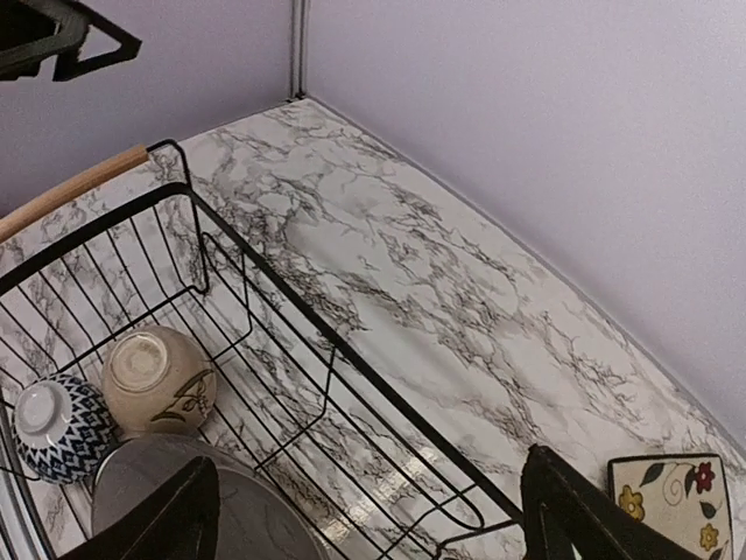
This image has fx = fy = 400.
### Tell me which way the grey plate located at [260, 524] should move sideways to be centred in the frame.
right

### Which horizontal direction in the frame should the gripper slide to get away from the beige bowl located at [159, 376]?
right

### Can you tell me if the grey plate located at [260, 524] is right or left of the patterned bowl located at [63, 422] in this shot?
right

### The beige bowl located at [159, 376] won't move. To reach it, does the grey plate located at [260, 524] go up or down in the image?
up

### Would the gripper's fingertips stop short of the grey plate located at [260, 524] on a forward move of 100 mm?
no

### Is advancing the gripper 300 mm enough to take its fingertips past the beige bowl located at [159, 376]?
yes

